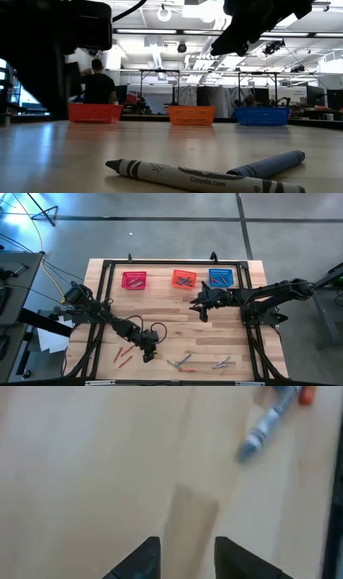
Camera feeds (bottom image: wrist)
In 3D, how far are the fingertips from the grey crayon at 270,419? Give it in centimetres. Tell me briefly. 11.3 centimeters in a straight line.
